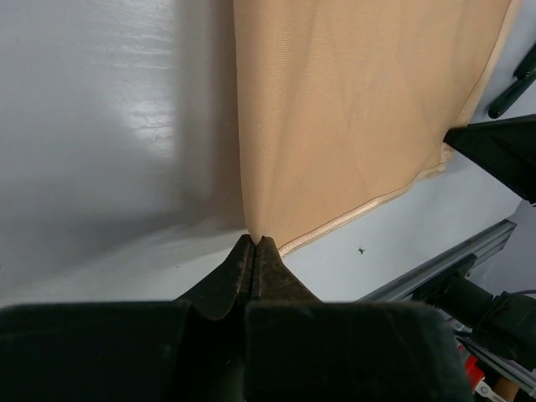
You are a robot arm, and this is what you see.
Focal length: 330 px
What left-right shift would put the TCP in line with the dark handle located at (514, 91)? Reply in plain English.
Estimate: 9.8 inches to the right.
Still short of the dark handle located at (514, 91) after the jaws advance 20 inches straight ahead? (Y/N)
N
